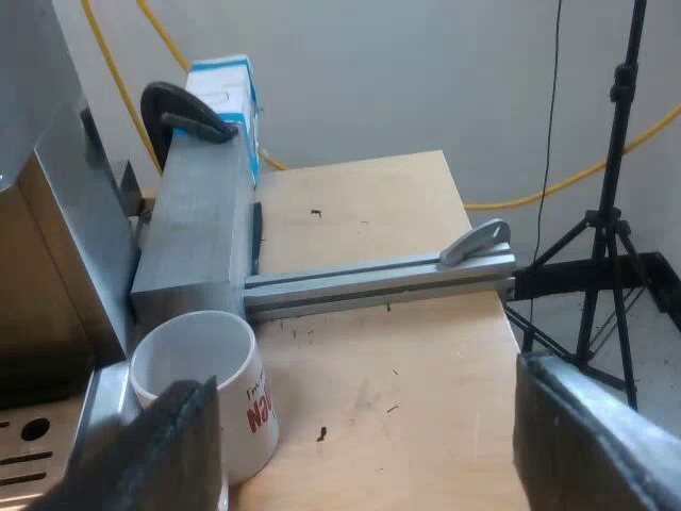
Seen from the camera, which is farther off, the aluminium rail at <372, 277> or the tripod at <607, 213>?
tripod
When you look at this photo, can you tell me which of the two, the white mug at <241, 421> or the spot at <128, 240>, is positioned farther away from the camera that took it?
spot at <128, 240>
camera to the spot at <109, 100> distance pls
(Unit: centimeters)
118.8
What's the distance from my viewpoint to the spot at <445, 471>? (Unit: centimeters)
44.0
Estimate the true distance between the white mug at <241, 421> and the aluminium rail at <372, 277>. (Unit: centimeters)
19.1
What's the straight distance from the spot at <128, 240> over to the tripod at <607, 213>? (Unit: centimeters)
88.6
